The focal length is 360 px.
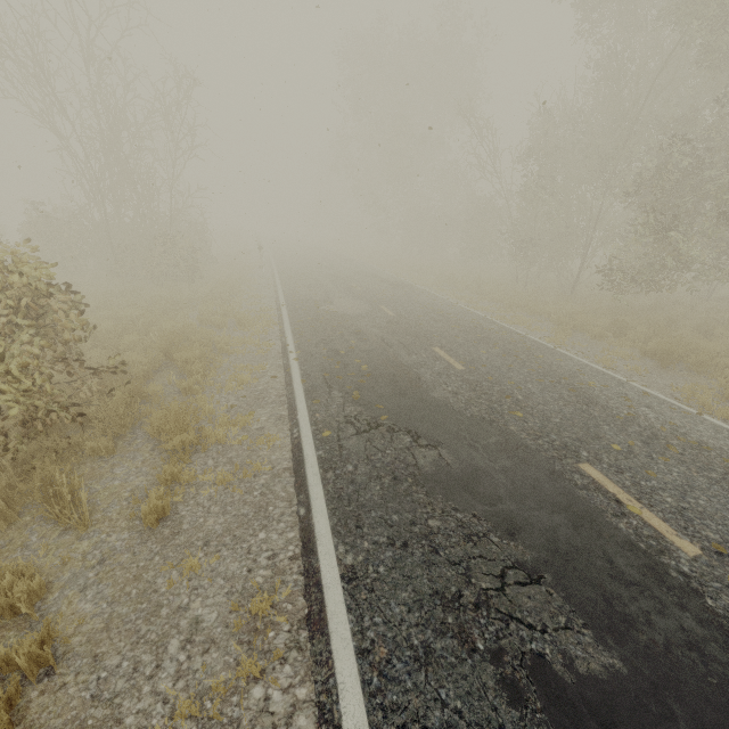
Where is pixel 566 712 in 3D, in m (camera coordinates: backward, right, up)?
(-2.50, 1.39, -2.38)

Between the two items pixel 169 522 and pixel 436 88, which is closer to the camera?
pixel 169 522

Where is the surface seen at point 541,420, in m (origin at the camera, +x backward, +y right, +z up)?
(-6.13, 2.98, -0.95)

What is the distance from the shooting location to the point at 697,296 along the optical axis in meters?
17.1

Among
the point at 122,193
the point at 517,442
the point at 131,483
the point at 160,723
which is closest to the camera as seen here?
the point at 160,723

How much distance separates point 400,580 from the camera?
3.42 metres

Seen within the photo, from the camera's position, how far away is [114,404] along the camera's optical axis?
564 cm

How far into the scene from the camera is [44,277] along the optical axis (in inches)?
203

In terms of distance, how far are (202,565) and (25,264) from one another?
15.9 ft

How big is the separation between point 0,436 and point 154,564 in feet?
9.04

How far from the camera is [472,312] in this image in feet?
45.4

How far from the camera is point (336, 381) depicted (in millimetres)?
7555

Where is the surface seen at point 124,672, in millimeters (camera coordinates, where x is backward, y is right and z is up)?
(-2834, -1864, -2396)

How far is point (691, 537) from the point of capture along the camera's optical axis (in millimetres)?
3902

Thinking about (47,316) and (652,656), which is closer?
(652,656)

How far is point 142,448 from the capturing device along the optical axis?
554 centimetres

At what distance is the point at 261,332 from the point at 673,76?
16507 millimetres

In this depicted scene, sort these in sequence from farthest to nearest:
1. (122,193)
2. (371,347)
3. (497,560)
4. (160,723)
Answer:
(122,193)
(371,347)
(497,560)
(160,723)

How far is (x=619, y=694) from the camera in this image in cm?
259

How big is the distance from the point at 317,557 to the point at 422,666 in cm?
134

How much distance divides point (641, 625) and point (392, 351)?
6.84 meters
